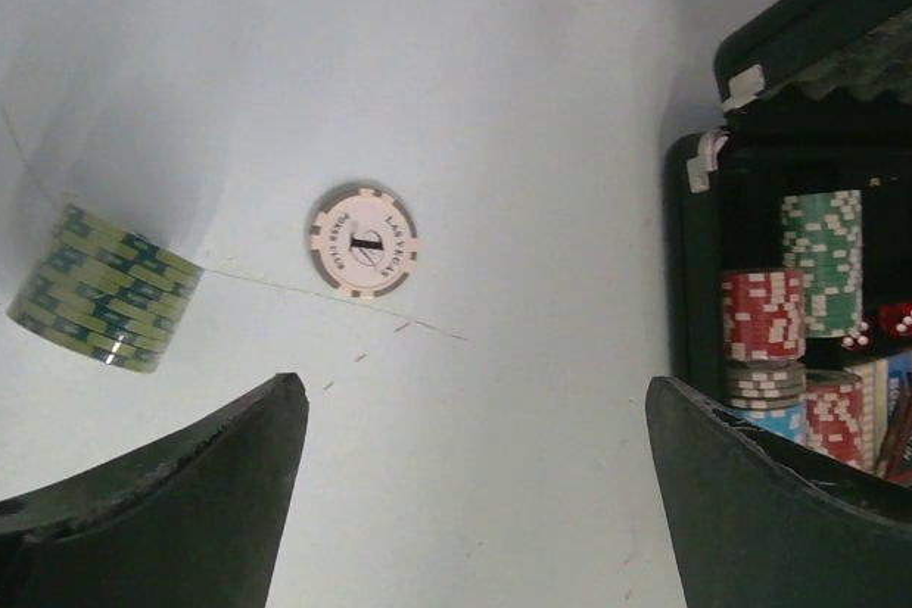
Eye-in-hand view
Input: How far off is the case at <899, 78> from the hand's fingertips in mm? Just the number.
Output: 265
